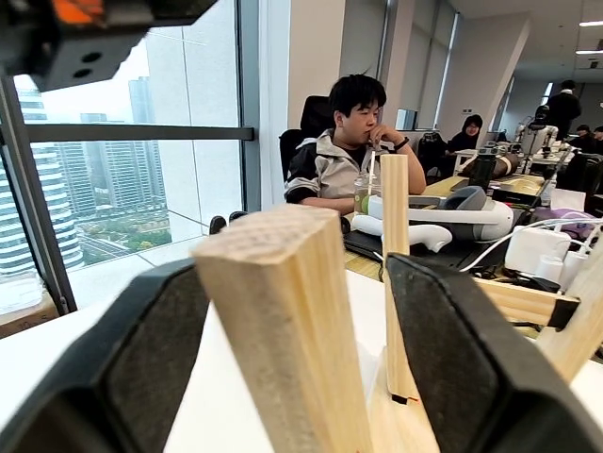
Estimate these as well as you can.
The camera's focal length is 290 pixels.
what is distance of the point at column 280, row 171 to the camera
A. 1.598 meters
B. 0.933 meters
A
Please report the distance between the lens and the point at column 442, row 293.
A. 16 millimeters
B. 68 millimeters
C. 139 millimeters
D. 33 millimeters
B
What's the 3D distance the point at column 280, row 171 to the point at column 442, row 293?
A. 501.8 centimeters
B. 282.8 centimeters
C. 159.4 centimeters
C
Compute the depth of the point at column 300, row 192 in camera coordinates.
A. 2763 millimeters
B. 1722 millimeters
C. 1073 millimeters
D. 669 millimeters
C
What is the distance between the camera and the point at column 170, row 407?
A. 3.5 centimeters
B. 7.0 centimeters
B
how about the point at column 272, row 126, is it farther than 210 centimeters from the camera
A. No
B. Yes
A
